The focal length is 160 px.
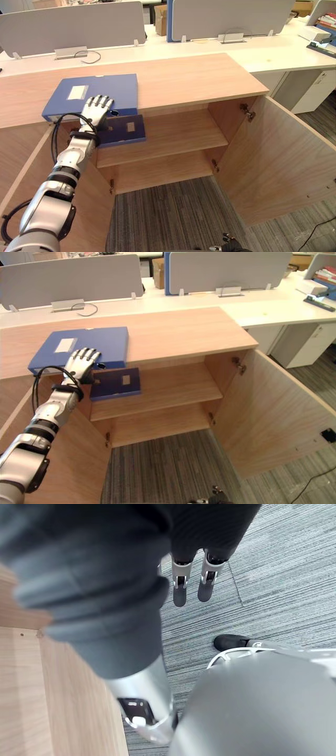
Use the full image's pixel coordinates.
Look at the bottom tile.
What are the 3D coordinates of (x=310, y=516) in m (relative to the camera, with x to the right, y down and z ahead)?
(0.476, -0.385, 0.502)

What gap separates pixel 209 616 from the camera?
59.5cm

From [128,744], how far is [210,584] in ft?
2.478

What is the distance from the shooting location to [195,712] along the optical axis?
92 millimetres

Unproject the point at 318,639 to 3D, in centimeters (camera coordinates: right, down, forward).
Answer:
(46.7, 1.1, 47.8)

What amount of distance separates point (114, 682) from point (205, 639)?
22.16 inches

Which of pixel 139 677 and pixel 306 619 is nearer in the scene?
pixel 139 677

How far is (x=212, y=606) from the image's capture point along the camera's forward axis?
592mm

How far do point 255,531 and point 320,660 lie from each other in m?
0.630

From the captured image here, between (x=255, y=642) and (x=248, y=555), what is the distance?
302mm

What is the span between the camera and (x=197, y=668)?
1.968ft

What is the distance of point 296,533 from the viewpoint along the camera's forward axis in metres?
0.511

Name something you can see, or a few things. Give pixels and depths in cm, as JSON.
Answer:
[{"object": "grey carpet", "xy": [279, 572], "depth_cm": 52.2}]

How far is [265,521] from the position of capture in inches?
21.49

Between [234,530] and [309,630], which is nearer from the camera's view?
[234,530]

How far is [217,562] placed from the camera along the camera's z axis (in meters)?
0.143

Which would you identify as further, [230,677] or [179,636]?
[179,636]

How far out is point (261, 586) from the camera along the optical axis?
538 mm
